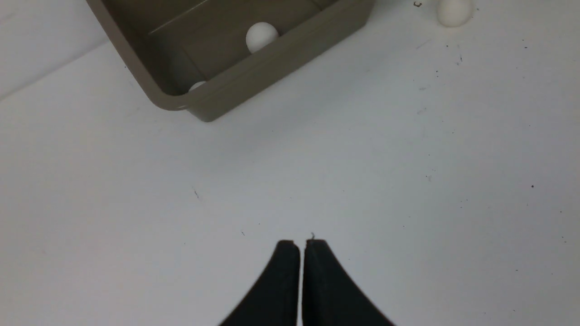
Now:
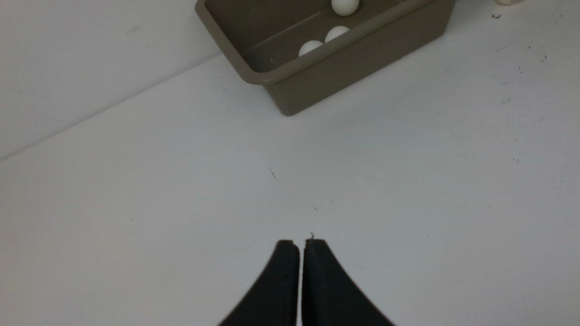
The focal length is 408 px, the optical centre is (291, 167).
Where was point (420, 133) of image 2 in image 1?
[343, 145]
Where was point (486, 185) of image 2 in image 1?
[403, 204]
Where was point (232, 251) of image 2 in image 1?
[161, 285]
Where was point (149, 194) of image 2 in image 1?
[58, 221]
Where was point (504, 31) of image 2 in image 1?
[424, 24]
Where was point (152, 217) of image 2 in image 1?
[65, 249]
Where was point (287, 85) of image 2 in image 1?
[204, 102]
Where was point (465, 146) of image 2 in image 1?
[385, 161]
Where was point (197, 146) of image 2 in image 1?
[107, 159]
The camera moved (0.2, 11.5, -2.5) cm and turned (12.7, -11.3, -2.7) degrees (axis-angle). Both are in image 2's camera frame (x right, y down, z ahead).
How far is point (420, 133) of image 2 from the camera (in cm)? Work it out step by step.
Match in image 1: (343, 145)
Lens distortion: small
Without the rotation = (343, 145) rotated by (-12.7, 11.3, 2.7) degrees = (429, 242)
Disparity in y = 242 − 133 = 109 px
Pixels from centre = 242 − 167 = 75 px
Depth = (focal length × move down − pixels from centre × move ahead) / disparity = (408 × 11.5 − 75 × (-2.5)) / 109 = (4692 − (-187.5)) / 109 = 4879.5 / 109 = 44.8 cm
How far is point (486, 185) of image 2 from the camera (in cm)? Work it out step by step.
Match in image 1: (403, 204)
Lens distortion: small
Without the rotation = (403, 204) rotated by (-12.7, 11.3, 2.7) degrees = (500, 314)
Disparity in y = 314 − 185 = 129 px
Pixels from centre = 314 − 167 = 147 px
Depth = (focal length × move down − pixels from centre × move ahead) / disparity = (408 × 11.5 − 147 × (-2.5)) / 129 = (4692 − (-367.5)) / 129 = 5059.5 / 129 = 39.2 cm
